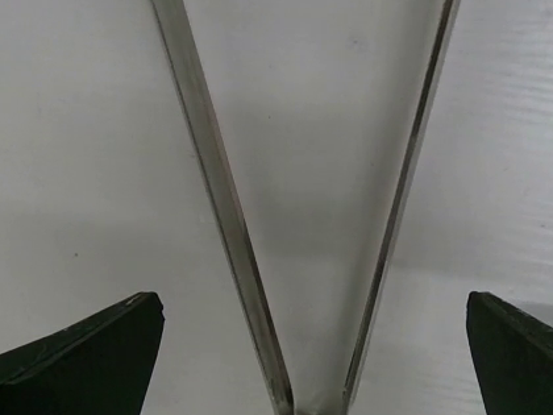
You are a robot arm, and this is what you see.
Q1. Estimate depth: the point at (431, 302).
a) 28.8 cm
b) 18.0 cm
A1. b

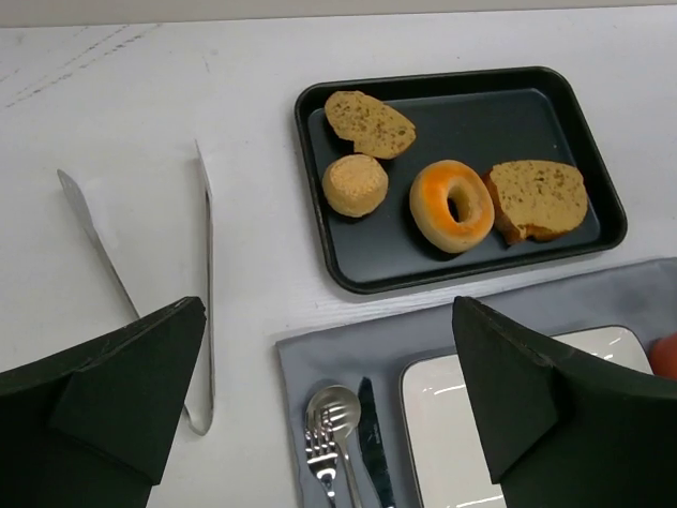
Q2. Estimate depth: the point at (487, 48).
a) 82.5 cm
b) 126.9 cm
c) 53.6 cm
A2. c

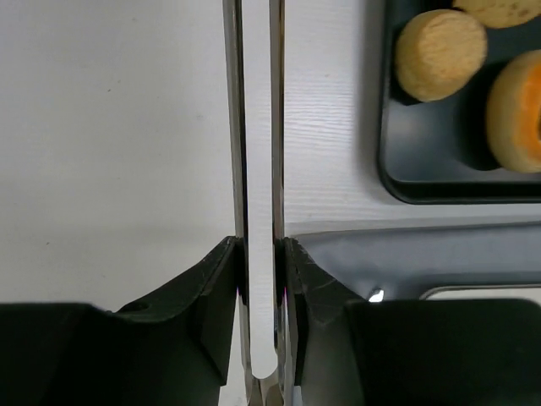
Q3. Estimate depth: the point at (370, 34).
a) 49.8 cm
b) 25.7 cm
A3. b

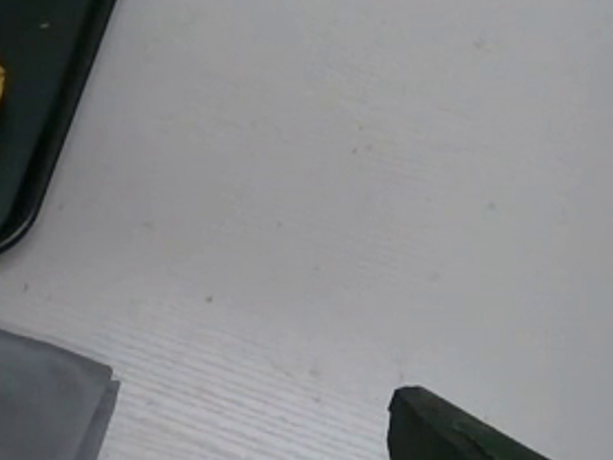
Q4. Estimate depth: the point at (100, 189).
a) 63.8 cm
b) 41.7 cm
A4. b

